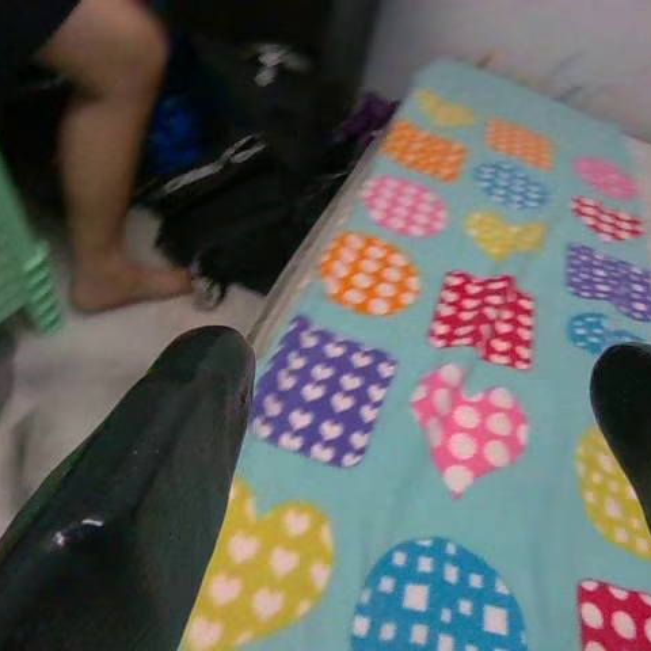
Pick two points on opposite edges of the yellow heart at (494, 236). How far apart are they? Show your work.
Actual size ≈ 11.1 cm
Opposite edges: (467, 230), (540, 246)
Size in the image = √((540 − 467)² + (246 − 230)²) = 75 px
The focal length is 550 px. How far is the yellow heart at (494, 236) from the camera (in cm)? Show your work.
Depth = focal length × actual size / size in the image = 550 × 11.1 / 75 = 81.4 cm
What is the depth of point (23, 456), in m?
0.813
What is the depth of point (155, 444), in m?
0.065
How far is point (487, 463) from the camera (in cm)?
50.4
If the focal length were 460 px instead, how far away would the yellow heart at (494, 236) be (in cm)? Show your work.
Depth = focal length × actual size / size in the image = 460 × 11.1 / 75 = 68.1 cm
